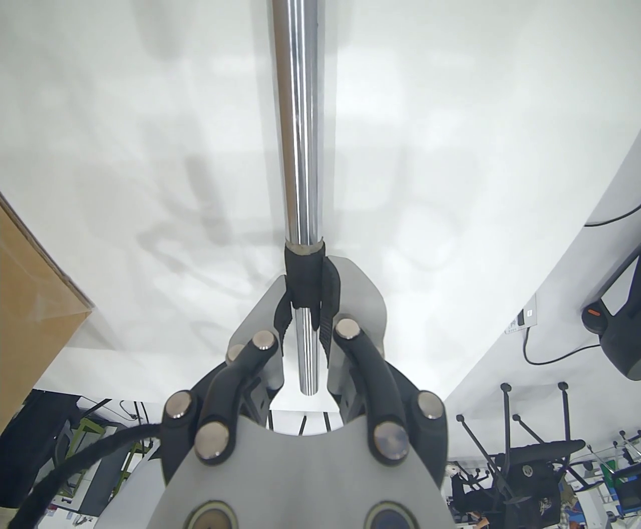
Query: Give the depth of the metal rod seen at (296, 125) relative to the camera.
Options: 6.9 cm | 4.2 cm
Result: 6.9 cm
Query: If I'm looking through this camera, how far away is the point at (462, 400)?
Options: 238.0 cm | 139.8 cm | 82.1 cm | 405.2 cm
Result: 139.8 cm
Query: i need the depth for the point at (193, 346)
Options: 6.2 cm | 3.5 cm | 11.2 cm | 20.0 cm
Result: 20.0 cm
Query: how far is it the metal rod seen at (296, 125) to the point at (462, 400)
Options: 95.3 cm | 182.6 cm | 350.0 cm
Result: 182.6 cm
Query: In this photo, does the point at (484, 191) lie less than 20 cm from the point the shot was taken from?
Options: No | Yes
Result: Yes
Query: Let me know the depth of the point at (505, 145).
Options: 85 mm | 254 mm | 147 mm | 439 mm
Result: 85 mm
